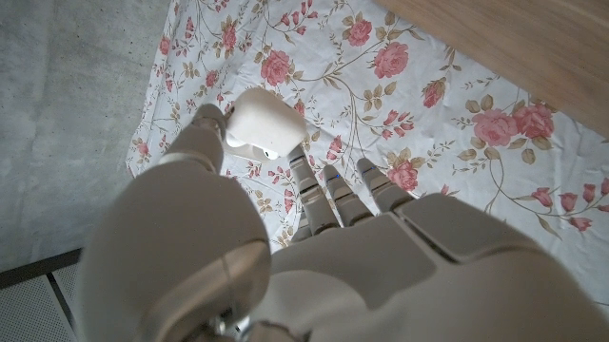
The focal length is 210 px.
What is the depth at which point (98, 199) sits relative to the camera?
1.069 metres

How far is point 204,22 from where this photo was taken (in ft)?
2.084

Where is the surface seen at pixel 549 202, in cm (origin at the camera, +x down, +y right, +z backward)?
(3.8, 38.5, -32.6)

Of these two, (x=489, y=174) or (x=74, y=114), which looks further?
(x=74, y=114)

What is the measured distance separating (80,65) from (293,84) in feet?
2.385

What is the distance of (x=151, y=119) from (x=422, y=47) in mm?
890

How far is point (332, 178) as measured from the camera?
164mm

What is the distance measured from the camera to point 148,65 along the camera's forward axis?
825 mm

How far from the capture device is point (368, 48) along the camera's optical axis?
1.417 feet

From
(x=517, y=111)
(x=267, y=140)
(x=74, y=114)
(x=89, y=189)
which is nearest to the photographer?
(x=267, y=140)

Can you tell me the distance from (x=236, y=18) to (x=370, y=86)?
1.404 feet

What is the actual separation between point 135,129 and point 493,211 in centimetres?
125.2

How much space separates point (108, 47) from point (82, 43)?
2.48 inches

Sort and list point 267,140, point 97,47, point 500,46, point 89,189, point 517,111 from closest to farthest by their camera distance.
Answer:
1. point 267,140
2. point 500,46
3. point 517,111
4. point 97,47
5. point 89,189

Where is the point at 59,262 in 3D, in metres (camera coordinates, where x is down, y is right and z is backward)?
(0.403, -1.206, -1.068)

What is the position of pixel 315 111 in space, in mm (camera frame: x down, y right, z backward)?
(-139, 38, -500)

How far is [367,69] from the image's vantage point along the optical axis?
436 mm

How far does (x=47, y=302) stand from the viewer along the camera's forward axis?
94.7 centimetres

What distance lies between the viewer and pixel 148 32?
0.763 m

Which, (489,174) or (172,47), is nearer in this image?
(489,174)

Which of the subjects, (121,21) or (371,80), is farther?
(121,21)

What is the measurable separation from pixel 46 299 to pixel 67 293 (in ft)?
0.210

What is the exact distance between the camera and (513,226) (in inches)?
13.63
